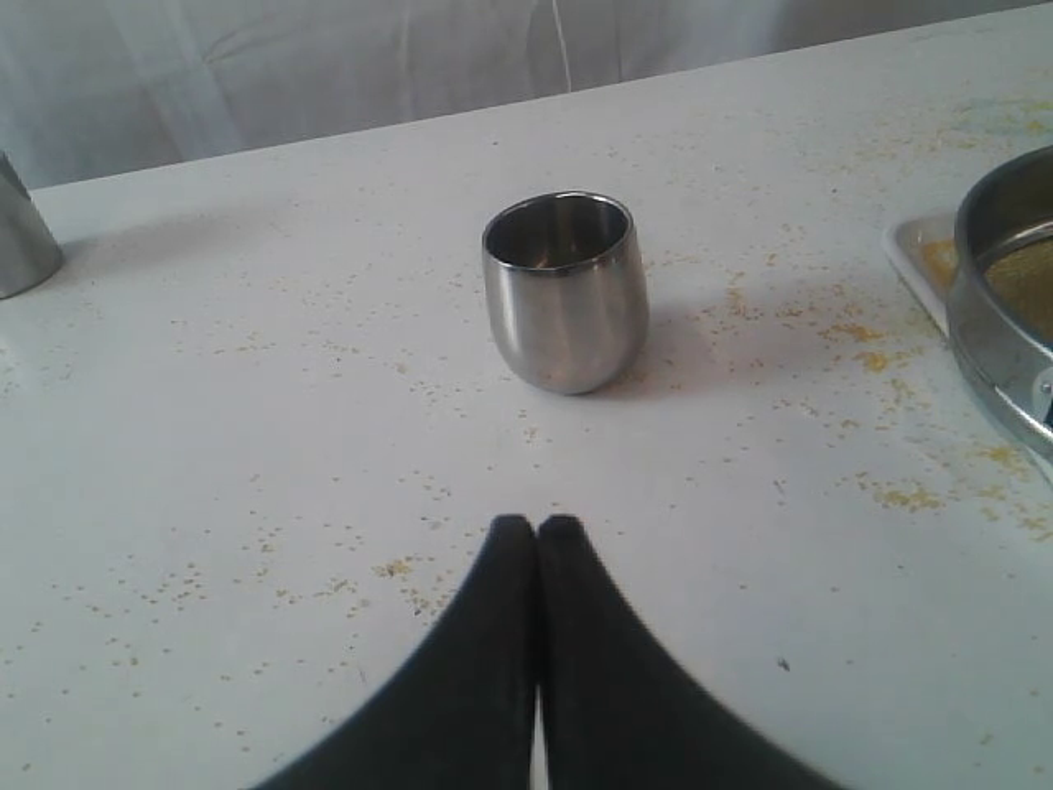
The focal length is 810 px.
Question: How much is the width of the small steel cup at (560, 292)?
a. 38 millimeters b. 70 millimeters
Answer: b

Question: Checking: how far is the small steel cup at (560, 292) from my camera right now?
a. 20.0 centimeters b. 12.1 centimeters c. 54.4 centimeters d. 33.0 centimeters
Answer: d

